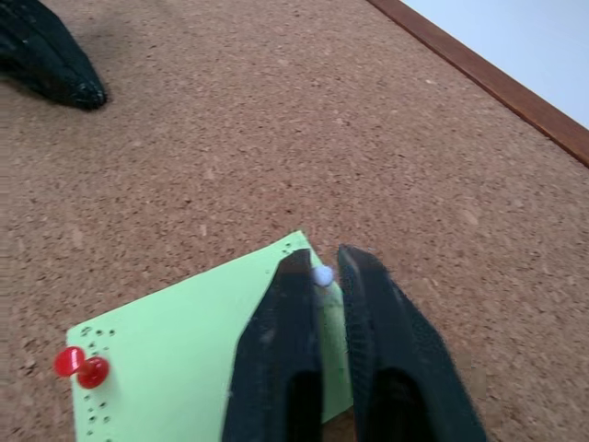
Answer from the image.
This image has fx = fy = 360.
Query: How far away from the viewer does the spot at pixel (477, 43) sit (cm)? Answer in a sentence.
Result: From the viewpoint of this photo, the spot at pixel (477, 43) is 20.1 cm away.
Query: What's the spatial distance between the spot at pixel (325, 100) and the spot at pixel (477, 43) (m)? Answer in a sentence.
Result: The direct distance between the spot at pixel (325, 100) and the spot at pixel (477, 43) works out to 0.107 m.
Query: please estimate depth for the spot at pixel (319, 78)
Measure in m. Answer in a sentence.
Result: Along the camera's viewing axis, the spot at pixel (319, 78) is 0.175 m out.
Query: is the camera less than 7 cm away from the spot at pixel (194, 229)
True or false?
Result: false
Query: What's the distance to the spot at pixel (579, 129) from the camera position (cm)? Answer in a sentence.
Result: Measured from the camera, the spot at pixel (579, 129) is 15.7 cm away.
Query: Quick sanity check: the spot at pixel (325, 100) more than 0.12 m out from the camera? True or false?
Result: true
